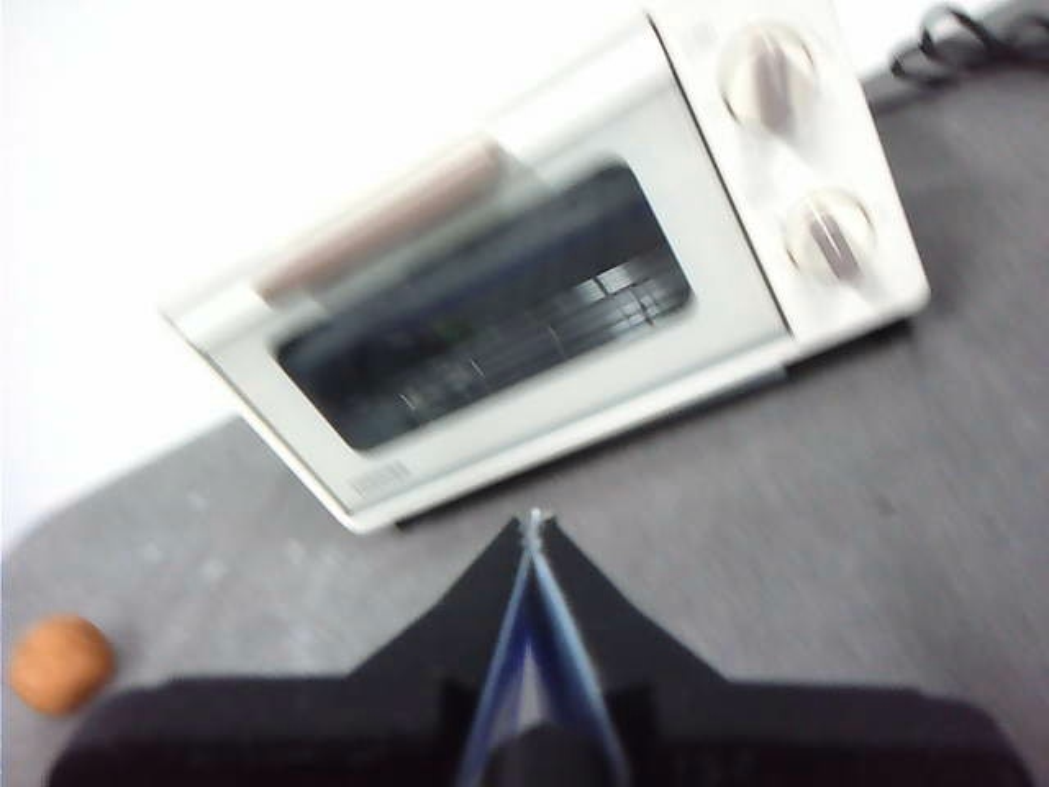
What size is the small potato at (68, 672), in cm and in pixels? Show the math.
True size ≈ 7.2 cm
Edge pixels: (26, 629), (94, 698)
Size in the image = √((94 − 26)² + (698 − 629)²) = 97 px
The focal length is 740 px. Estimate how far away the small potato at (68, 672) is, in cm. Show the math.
Depth = focal length × true size ÷ size in the image = 740 × 7.2 ÷ 97 = 54.9 cm
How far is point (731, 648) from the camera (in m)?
0.294
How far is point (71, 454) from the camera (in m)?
0.971
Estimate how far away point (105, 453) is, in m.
0.970
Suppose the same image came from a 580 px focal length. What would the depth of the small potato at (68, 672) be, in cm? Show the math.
Depth = focal length × true size ÷ size in the image = 580 × 7.2 ÷ 97 = 43.1 cm
